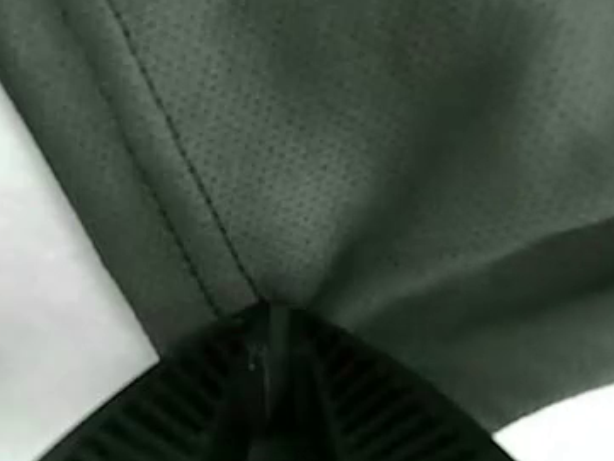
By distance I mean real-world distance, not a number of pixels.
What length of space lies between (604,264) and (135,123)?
7.5cm

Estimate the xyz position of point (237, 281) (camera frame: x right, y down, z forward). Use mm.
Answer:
(-11, 8, 121)

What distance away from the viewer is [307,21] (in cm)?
10.9

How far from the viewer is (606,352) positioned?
0.399ft

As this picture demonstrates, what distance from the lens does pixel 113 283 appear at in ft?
0.40

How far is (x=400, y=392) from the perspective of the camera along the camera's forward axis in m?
0.10

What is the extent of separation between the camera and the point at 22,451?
13.4 centimetres

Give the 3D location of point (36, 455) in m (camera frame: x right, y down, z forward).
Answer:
(-0.046, 0.038, 0.134)

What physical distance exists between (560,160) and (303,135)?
3.8cm

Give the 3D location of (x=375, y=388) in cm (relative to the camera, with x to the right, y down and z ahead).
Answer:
(0.9, 2.1, 10.3)

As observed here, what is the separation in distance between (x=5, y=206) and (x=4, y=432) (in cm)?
4.1

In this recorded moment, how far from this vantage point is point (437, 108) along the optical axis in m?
0.11

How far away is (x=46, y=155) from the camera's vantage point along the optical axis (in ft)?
0.38

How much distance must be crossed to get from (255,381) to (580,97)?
0.205 feet

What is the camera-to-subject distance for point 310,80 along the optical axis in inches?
4.42

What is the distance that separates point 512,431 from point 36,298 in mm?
81

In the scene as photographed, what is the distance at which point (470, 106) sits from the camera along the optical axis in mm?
112
